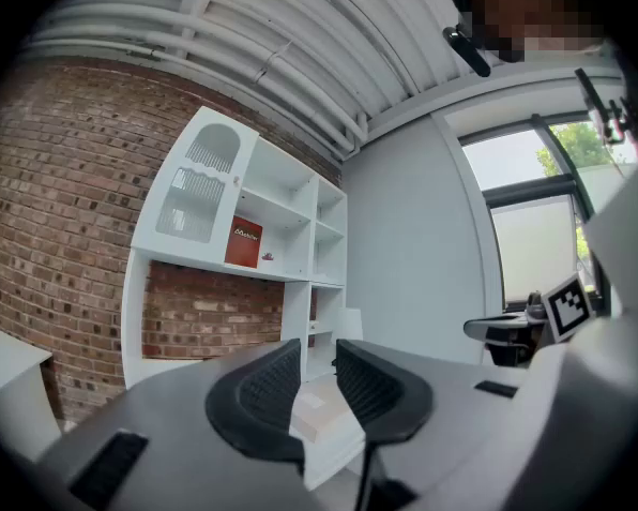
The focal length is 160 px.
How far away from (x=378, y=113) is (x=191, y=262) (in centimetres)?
202.4

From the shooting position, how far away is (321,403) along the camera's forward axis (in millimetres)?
434

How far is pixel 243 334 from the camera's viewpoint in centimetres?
79.9

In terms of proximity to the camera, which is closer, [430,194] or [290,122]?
[430,194]

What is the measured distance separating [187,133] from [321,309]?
45.69 inches

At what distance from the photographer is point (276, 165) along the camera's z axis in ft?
2.76

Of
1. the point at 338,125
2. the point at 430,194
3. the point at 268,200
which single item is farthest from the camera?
the point at 338,125

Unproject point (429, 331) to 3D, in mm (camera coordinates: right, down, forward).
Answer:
(684, 466, 831)

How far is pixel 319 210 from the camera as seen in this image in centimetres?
126.7

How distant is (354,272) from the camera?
132.8 centimetres

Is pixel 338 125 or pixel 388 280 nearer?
pixel 388 280

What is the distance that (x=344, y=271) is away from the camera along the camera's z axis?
100.7 centimetres

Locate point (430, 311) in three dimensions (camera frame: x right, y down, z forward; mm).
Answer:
(695, 343, 861)

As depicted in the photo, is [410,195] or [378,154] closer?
[410,195]

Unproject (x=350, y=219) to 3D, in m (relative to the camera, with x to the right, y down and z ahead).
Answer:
(0.297, -0.344, 1.494)

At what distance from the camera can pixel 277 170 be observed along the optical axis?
34.66 inches

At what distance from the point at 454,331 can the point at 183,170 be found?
1.50 m

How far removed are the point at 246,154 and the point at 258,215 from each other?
0.31 metres

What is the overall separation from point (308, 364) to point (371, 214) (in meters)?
1.23

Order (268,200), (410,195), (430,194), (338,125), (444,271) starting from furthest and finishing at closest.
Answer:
(338,125) → (410,195) → (430,194) → (444,271) → (268,200)

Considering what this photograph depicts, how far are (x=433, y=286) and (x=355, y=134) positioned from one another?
53.18 inches

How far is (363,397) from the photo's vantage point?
0.247 feet

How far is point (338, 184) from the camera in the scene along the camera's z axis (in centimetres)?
166.5
